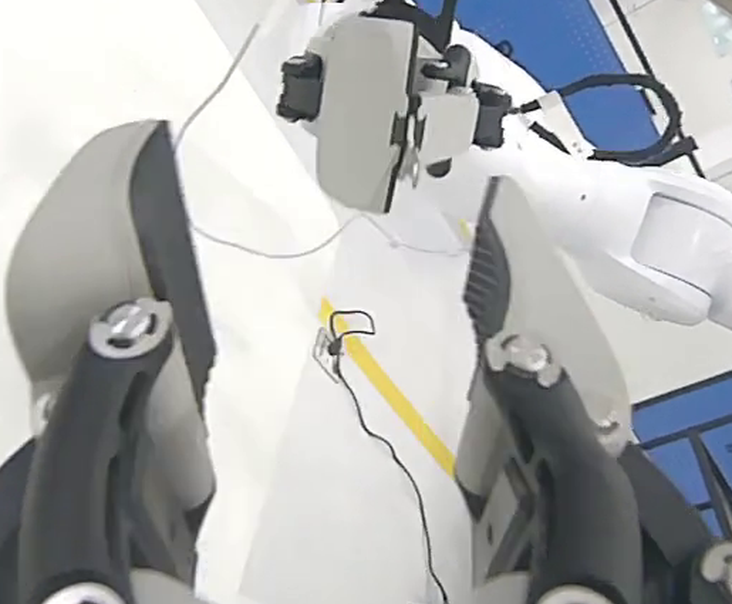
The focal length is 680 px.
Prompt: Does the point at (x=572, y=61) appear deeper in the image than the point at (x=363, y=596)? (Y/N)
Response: Y.

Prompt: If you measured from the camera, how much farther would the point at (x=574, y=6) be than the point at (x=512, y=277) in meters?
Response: Roughly 2.69m.

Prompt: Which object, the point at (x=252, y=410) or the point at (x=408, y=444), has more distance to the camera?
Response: The point at (x=408, y=444).

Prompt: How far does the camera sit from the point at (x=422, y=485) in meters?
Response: Roughly 2.29m.

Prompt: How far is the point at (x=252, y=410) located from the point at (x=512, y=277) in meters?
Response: Roughly 0.42m.

